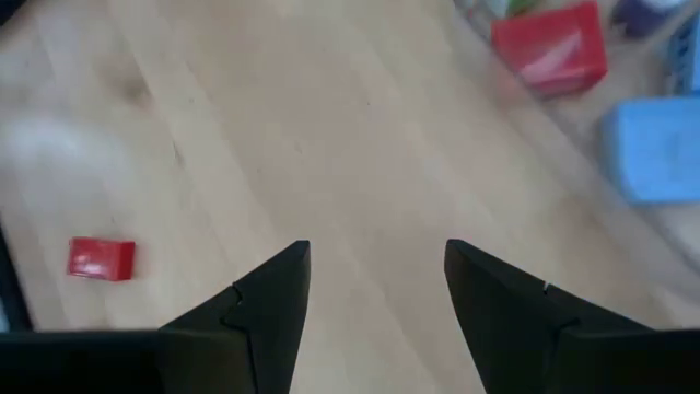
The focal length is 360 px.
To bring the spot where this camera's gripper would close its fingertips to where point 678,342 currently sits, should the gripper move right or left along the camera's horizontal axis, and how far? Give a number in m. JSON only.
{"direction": "right", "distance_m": 0.026}

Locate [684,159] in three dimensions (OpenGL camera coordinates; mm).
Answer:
(173, 18, -181)

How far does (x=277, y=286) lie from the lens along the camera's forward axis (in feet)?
0.242

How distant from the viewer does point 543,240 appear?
0.222 meters

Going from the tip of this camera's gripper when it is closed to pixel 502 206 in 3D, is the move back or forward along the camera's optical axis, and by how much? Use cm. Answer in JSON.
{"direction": "forward", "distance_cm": 12.2}

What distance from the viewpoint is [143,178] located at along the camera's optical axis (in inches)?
12.75

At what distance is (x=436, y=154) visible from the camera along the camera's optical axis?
24.7cm

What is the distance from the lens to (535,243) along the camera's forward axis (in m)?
0.223

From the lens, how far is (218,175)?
30.0cm

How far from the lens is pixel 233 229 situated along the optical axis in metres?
0.290

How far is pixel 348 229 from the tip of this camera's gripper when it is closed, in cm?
15.2

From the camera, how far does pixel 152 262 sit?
1.021 ft

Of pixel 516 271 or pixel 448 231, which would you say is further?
pixel 448 231

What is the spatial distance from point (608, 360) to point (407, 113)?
0.735 feet

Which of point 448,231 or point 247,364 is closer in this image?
point 247,364

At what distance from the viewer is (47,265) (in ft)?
1.148

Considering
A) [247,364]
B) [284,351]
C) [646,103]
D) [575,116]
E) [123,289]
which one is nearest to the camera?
[247,364]

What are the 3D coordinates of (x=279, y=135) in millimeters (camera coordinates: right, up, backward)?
(-55, 48, -286)

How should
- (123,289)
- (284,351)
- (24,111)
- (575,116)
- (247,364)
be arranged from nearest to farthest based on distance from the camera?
(247,364) < (284,351) < (575,116) < (123,289) < (24,111)

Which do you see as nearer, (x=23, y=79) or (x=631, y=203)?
(x=631, y=203)

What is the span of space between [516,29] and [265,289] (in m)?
0.223

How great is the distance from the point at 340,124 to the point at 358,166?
0.120 feet

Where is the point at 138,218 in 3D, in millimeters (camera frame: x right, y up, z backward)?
(-191, -22, -321)

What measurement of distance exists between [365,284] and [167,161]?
20.8 cm

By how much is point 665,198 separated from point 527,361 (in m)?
0.181

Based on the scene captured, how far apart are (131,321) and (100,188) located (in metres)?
0.129

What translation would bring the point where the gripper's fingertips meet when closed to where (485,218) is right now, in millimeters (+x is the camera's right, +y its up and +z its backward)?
(79, 3, -124)
